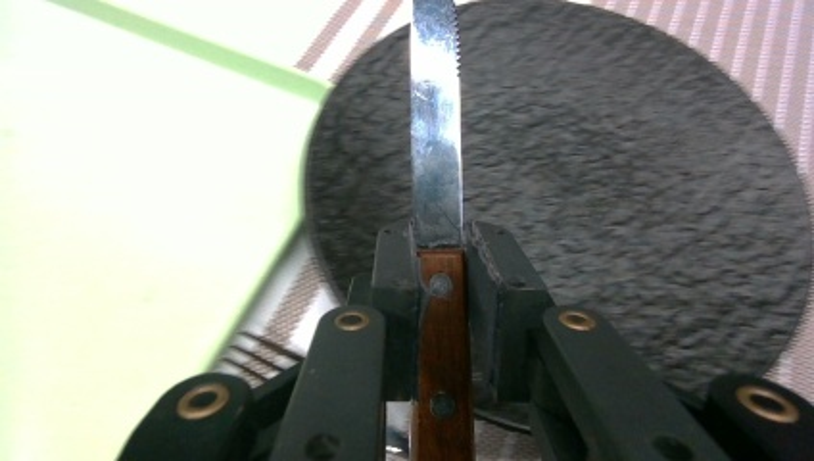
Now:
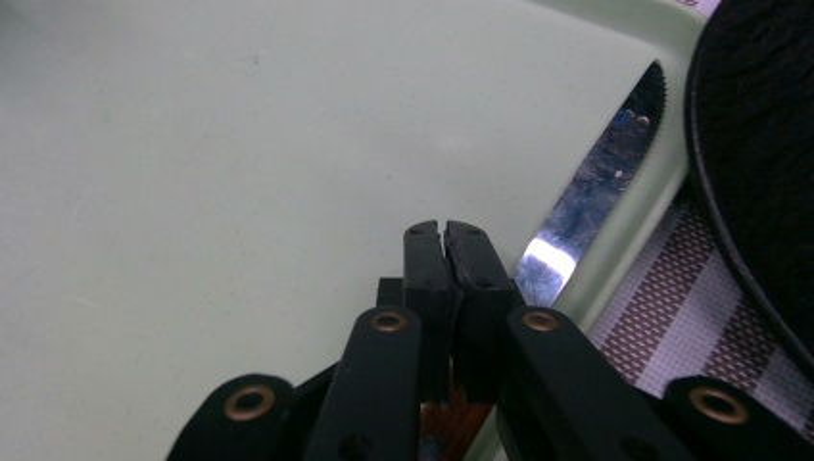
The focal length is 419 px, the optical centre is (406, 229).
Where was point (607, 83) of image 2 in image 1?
[286, 138]
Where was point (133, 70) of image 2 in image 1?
out of view
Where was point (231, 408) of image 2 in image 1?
on the gripper
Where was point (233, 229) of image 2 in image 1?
out of view
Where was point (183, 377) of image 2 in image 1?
out of view
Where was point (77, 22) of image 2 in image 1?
out of view
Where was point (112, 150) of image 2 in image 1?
out of view
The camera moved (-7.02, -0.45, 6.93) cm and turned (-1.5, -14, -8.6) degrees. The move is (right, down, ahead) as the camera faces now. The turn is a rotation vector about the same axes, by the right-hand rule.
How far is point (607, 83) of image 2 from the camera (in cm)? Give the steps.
Same point in image 1: (286, 138)
Lens distortion: small
Without the rotation = (286, 138) rotated by (1.5, 14, 8.6) degrees = (406, 121)
Parallax in x = 406 - 607 = -201 px
Pixels from centre = 406 - 406 = 0 px
Depth = (focal length * move right - pixels from centre * move ahead) / parallax = (419 * (-7.02) - 0 * 6.93) / (-201) = (-2941.38 - 0) / (-201) = -2941.38 / (-201) = 14.6 cm
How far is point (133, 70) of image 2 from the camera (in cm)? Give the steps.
Same point in image 1: out of view, so can't triangulate
Estimated depth ≈ 19.5 cm
